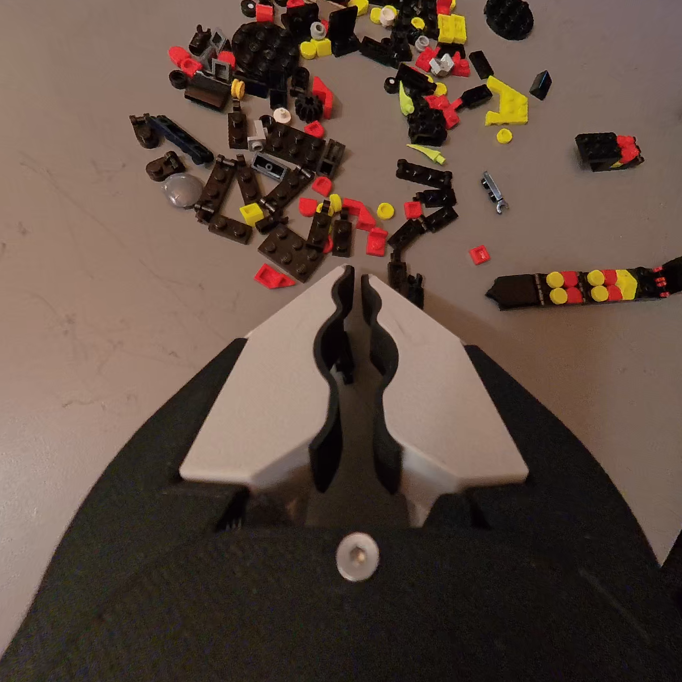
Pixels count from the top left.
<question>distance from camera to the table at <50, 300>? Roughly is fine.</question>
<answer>14 cm</answer>
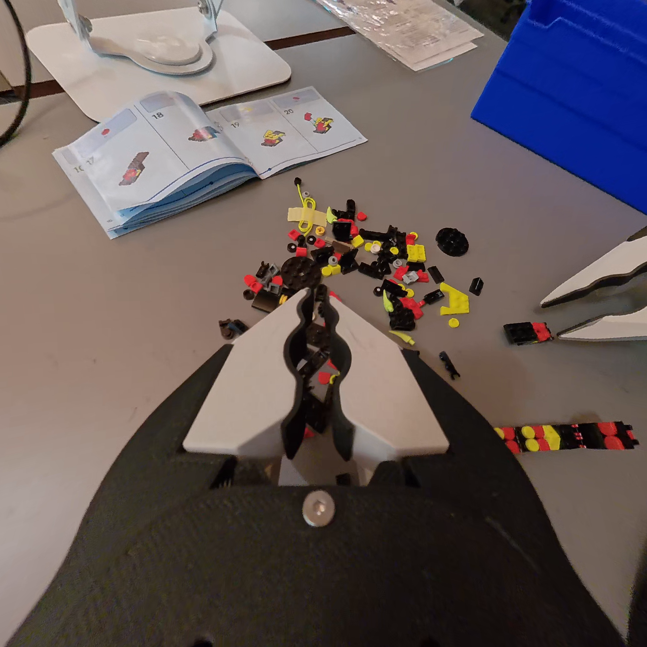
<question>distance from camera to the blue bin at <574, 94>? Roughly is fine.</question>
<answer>29 cm</answer>
